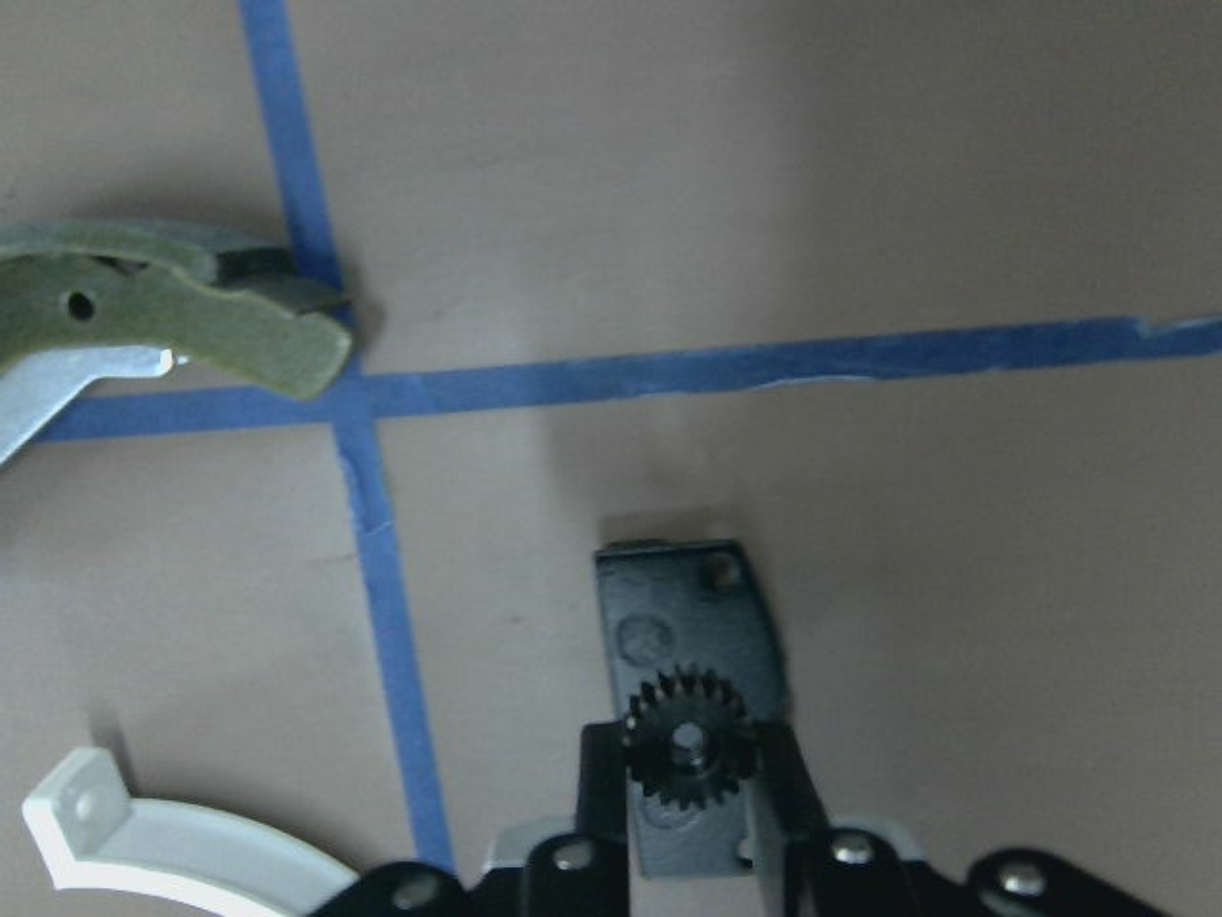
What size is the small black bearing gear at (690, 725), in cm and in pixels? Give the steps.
True span ≈ 2.3 cm
Edges: (690, 669), (690, 805)
Span in pixels = 805 - 669 = 136 px
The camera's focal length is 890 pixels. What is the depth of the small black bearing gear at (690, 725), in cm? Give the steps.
Depth = focal length · true span / span in pixels = 890 · 2.3 / 136 = 15.1 cm
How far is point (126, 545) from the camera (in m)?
0.22
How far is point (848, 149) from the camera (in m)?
0.18
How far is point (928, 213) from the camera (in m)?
0.19
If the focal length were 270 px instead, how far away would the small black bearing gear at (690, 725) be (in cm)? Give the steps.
Depth = focal length · true span / span in pixels = 270 · 2.3 / 136 = 4.6 cm
